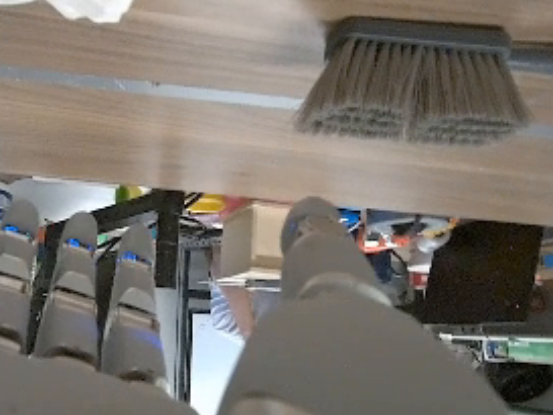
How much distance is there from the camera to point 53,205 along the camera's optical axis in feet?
2.973

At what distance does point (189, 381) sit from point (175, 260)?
57.51 inches

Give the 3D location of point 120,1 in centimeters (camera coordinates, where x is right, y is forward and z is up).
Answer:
(-8.7, 24.8, 10.6)

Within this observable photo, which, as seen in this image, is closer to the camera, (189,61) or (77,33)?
(77,33)

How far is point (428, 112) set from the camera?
0.311 m

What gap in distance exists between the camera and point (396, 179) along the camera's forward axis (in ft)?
1.973

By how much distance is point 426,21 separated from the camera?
1.072ft

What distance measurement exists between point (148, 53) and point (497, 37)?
0.222m

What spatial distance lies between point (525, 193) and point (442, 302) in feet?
1.627

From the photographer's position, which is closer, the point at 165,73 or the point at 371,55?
the point at 371,55

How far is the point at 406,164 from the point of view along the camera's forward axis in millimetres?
558

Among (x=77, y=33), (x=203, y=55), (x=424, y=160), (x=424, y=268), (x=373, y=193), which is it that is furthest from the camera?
(x=424, y=268)

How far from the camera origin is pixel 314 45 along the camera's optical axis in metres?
0.339

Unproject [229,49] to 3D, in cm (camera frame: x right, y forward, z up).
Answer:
(-3.6, 33.3, 10.3)

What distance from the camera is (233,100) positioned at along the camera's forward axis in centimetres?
39.8

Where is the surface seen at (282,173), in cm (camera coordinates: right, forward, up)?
(0.1, 56.8, 3.7)

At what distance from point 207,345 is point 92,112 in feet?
5.700

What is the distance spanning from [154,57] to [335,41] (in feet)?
0.405

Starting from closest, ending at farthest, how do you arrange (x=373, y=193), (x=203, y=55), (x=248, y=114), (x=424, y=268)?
(x=203, y=55) → (x=248, y=114) → (x=373, y=193) → (x=424, y=268)

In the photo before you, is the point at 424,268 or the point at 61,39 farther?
the point at 424,268

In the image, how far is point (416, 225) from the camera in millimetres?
921

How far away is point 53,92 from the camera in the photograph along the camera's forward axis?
361mm

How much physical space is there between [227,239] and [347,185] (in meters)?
0.256
